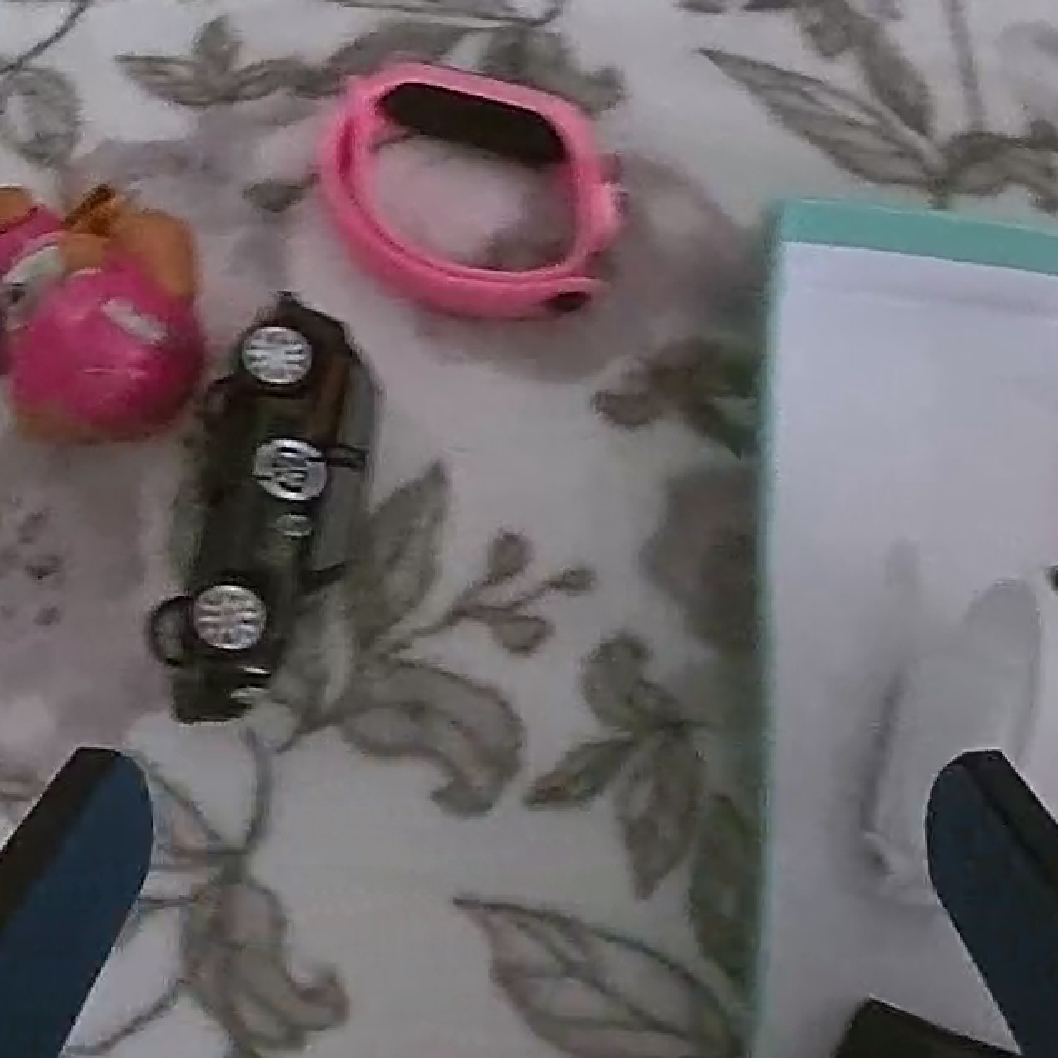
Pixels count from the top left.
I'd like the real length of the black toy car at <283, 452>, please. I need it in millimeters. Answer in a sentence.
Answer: From one end to the other, the black toy car at <283, 452> is roughly 69 mm.
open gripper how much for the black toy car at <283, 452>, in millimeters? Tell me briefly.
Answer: The black toy car at <283, 452> measures 28 mm across.
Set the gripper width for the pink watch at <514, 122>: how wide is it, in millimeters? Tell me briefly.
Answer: For the pink watch at <514, 122>, the width is 62 mm.
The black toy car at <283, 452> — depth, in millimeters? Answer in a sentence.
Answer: Seen from the camera, the black toy car at <283, 452> lies at a depth of 161 mm.
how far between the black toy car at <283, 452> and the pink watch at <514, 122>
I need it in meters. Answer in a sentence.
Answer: The Euclidean distance from the black toy car at <283, 452> to the pink watch at <514, 122> measures 0.089 m.
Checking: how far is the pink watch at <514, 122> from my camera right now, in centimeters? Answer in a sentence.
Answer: Relative to the camera, the pink watch at <514, 122> sits at a depth of 20.3 cm.
